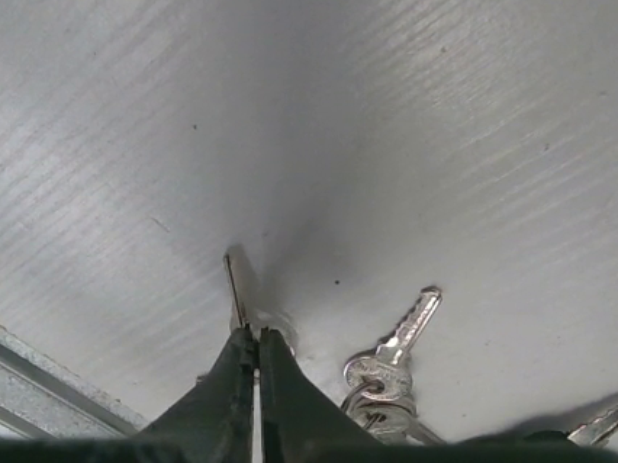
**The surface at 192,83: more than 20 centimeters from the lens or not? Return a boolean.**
False

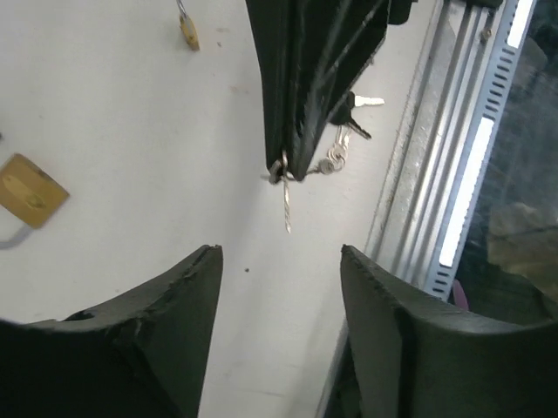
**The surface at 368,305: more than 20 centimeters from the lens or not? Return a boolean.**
False

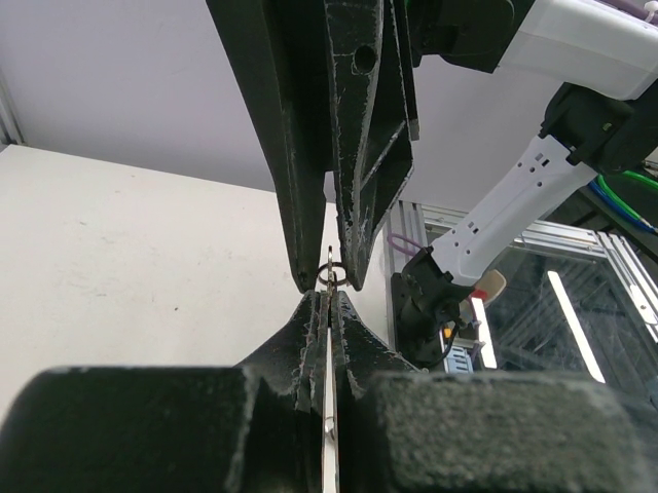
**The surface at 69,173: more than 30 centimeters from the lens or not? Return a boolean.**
True

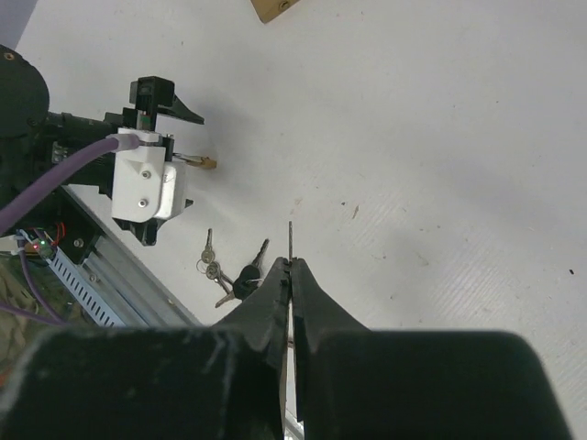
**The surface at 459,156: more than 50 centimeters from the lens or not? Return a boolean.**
False

